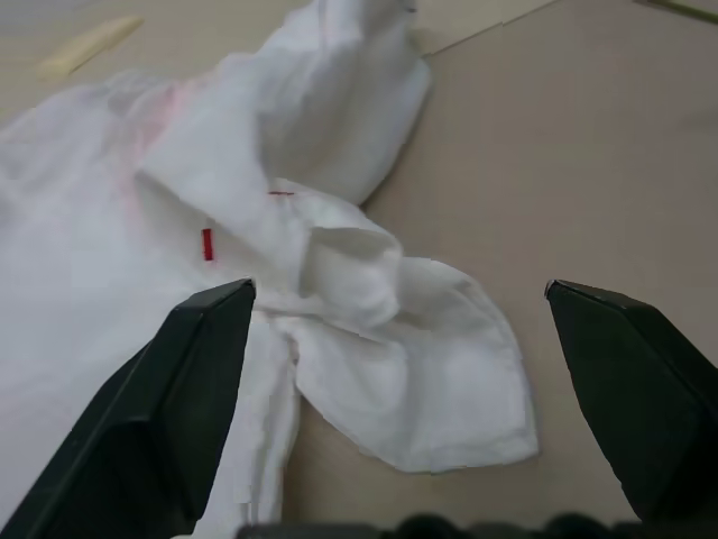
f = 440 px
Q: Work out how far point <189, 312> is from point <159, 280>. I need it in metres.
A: I get 0.125 meters.
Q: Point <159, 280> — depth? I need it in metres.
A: I'd say 0.189 meters.
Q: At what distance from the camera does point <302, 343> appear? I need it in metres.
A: It's roughly 0.153 meters from the lens.
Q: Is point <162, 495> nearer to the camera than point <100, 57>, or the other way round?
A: Point <162, 495>.
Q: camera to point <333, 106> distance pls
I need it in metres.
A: Point <333, 106> sits about 0.210 meters away.
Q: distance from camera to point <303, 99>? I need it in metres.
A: The camera is 0.195 meters from point <303, 99>.
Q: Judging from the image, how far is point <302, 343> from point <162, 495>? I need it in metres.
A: approx 0.087 meters
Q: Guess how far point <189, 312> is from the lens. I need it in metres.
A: Roughly 0.078 meters from the viewpoint.
